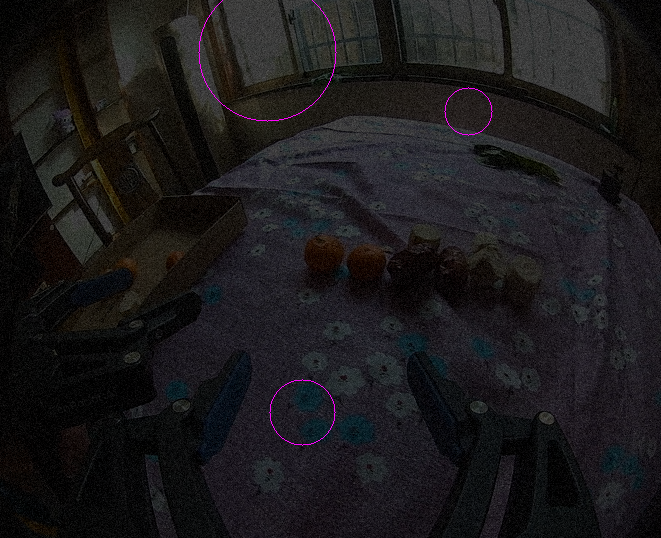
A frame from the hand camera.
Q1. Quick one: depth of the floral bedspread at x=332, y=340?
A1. The camera is 0.190 meters from the floral bedspread at x=332, y=340.

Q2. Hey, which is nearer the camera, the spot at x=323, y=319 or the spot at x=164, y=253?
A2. The spot at x=323, y=319 is nearer.

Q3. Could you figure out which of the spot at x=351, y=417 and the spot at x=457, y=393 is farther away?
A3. The spot at x=351, y=417 lies farther out.

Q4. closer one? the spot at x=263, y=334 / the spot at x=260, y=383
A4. Looks like the spot at x=260, y=383.

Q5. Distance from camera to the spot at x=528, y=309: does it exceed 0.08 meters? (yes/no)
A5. Yes

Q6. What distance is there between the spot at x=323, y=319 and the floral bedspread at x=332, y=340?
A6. Roughly 0.022 meters in a straight line.

